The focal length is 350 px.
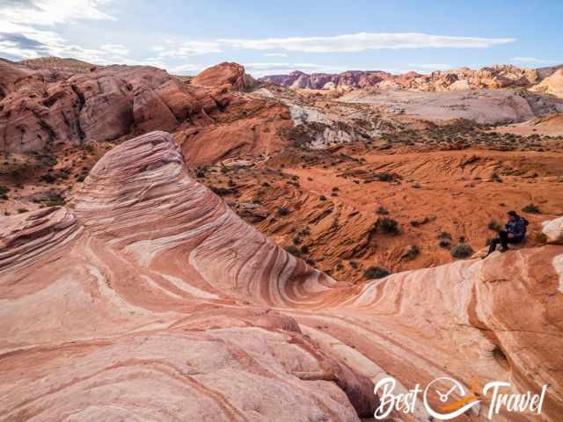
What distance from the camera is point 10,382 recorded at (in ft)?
10.4

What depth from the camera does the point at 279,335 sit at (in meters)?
4.02

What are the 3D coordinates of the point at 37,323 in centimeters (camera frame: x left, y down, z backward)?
(343, 159, -488)

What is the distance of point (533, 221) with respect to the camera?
13.7 metres

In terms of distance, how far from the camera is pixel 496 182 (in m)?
19.3

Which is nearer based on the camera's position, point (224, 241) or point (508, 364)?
point (508, 364)

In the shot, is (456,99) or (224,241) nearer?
(224,241)

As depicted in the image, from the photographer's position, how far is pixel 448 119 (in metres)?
56.3

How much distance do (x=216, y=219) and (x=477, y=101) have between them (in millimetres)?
67991

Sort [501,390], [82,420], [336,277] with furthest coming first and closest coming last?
1. [336,277]
2. [501,390]
3. [82,420]

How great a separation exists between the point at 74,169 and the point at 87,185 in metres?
19.8

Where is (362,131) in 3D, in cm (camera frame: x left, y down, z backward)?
(-948, -927, -4053)

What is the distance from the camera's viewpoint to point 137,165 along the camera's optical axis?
8.81 metres

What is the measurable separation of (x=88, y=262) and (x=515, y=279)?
7379 mm

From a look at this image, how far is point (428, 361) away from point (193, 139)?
31.6 metres

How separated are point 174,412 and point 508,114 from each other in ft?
229

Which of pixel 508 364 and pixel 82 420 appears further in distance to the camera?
pixel 508 364

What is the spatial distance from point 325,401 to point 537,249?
5.06m

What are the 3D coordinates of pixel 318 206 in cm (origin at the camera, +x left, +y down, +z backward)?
(-188, -24, -1753)

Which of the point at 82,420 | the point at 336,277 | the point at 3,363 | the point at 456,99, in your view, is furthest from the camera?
the point at 456,99

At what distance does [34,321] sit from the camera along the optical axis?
4.92 meters

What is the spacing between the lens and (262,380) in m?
3.03

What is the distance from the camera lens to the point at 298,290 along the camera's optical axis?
9.37 metres
